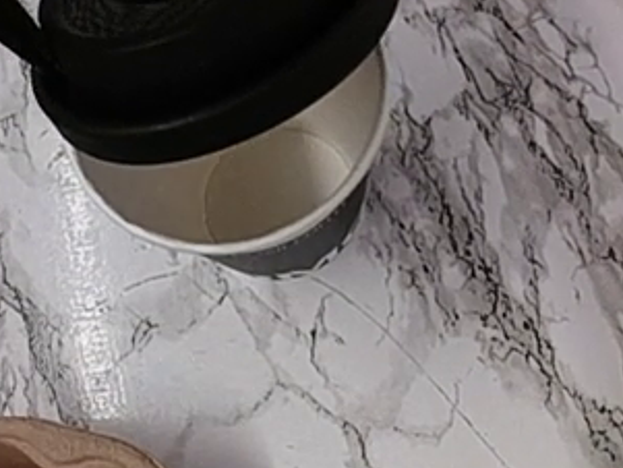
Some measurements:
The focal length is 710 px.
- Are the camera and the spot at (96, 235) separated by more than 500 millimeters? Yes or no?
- No.
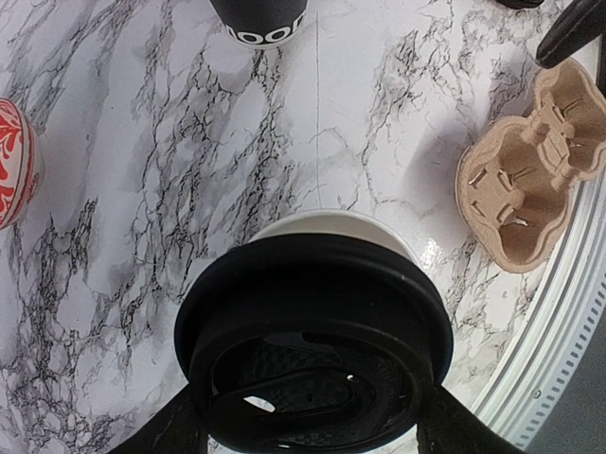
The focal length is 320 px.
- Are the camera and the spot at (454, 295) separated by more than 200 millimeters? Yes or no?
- Yes.
